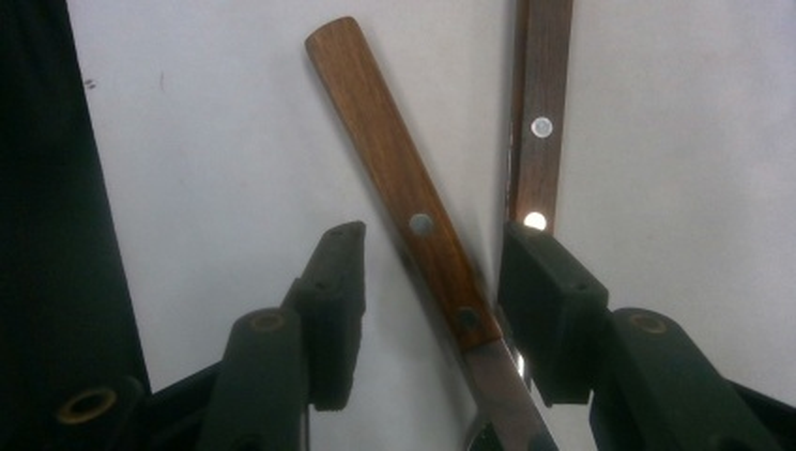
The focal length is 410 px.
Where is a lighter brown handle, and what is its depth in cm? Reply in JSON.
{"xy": [338, 49], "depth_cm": 11.1}
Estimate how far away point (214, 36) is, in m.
0.121
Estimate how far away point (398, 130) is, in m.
0.111
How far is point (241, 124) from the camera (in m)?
0.121
